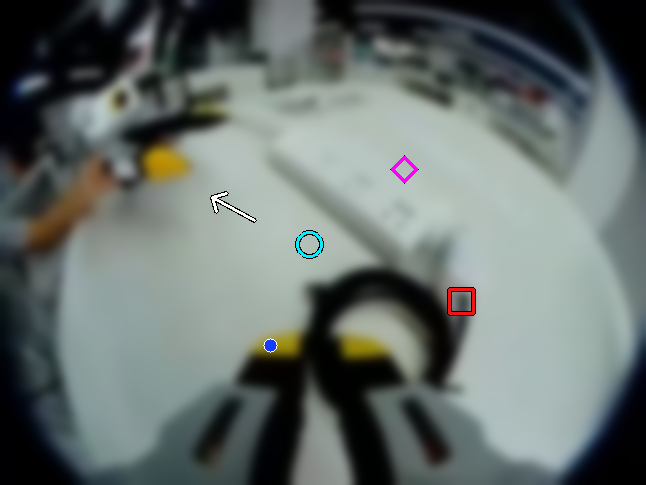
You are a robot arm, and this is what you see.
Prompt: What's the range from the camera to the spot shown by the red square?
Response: Depth: 0.126 metres.

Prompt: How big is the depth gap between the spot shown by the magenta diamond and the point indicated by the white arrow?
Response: Roughly 0.050 metres farther from the camera.

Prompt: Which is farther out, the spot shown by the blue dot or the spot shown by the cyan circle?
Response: The spot shown by the cyan circle is farther.

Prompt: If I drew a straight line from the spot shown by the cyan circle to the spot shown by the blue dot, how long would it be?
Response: I'd say 0.093 metres.

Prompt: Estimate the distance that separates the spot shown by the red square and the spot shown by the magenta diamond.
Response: The distance is about 0.190 metres.

